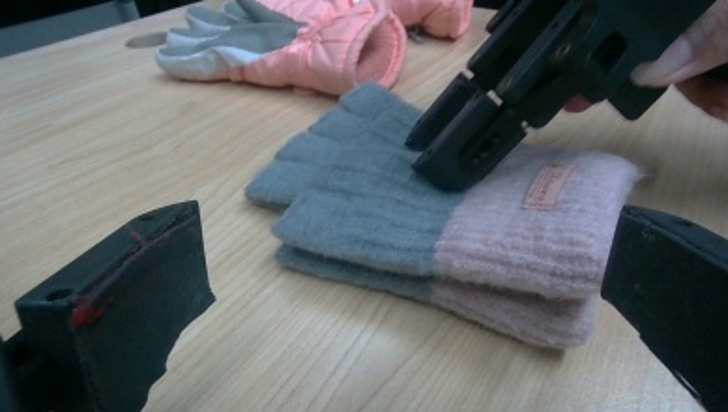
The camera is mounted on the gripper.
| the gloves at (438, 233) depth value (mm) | 148 |
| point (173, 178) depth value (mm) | 223 |
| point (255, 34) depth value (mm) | 299 |
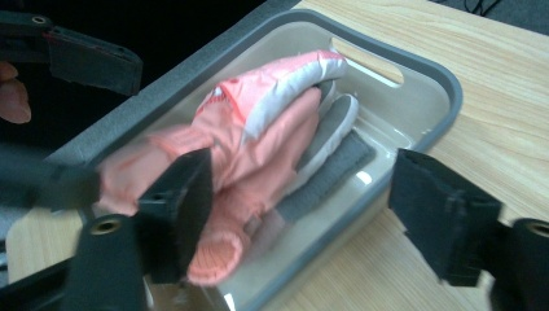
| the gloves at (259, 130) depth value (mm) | 191 |
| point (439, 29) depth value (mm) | 328 |
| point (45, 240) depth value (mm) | 328 |
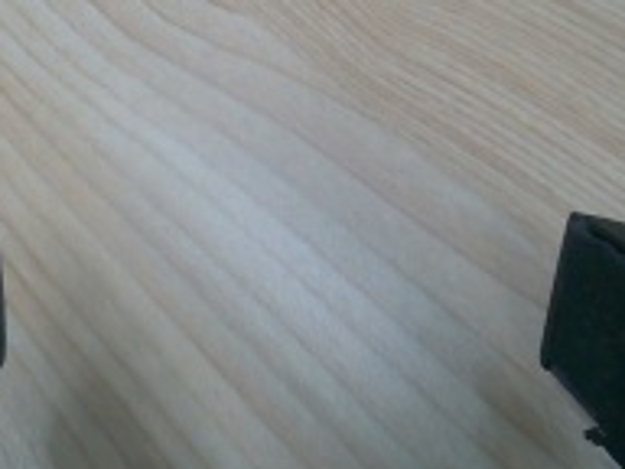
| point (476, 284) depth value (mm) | 124 |
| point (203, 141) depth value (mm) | 135 |
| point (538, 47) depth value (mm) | 152 |
